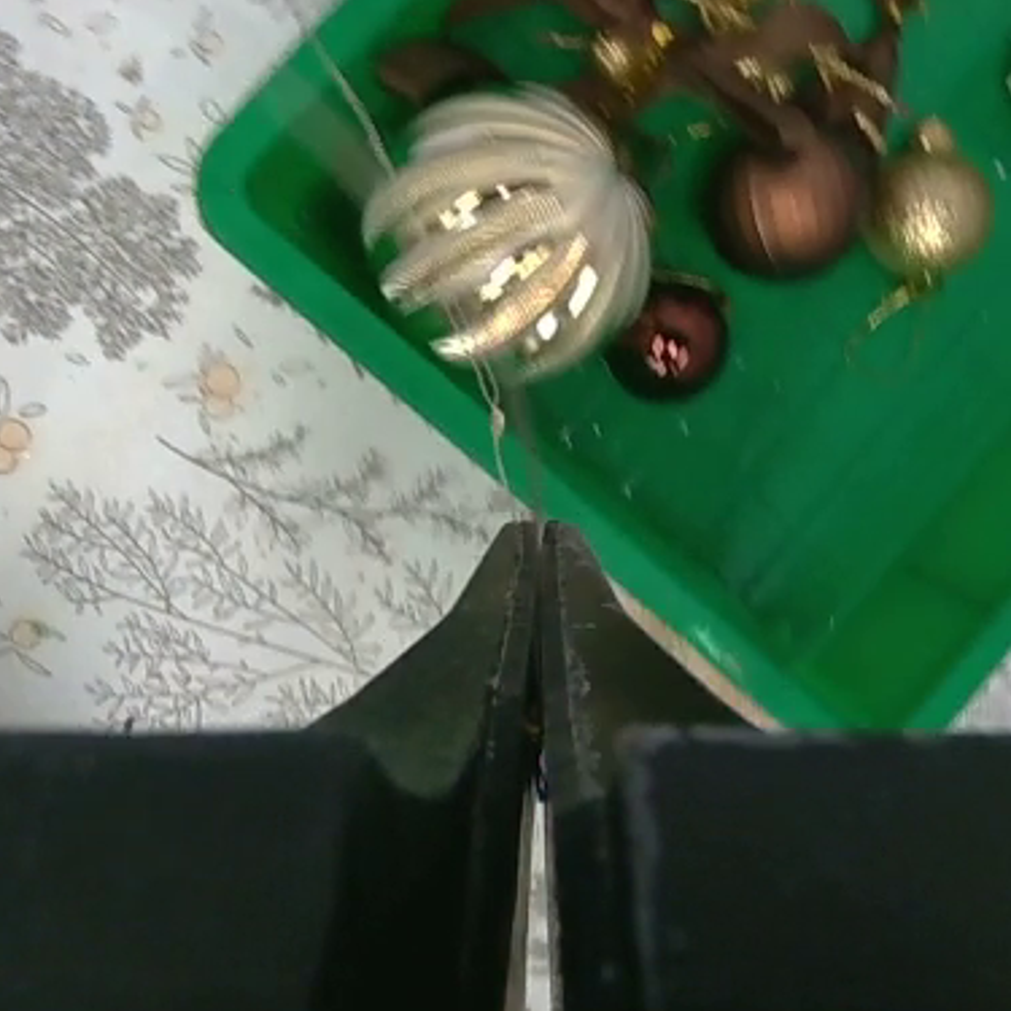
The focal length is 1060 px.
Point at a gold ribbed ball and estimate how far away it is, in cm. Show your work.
Pixel: (928, 217)
Opposite edges: (878, 258), (972, 165)
Size in the image = sqrt((972 - 878)^2 + (258 - 165)^2) = 132 px
Real size: about 3.7 cm
Depth = focal length * real size / size in the image = 1060 * 3.7 / 132 = 29.7 cm
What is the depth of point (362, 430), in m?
0.319
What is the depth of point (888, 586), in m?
0.338
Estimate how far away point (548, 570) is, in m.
0.121
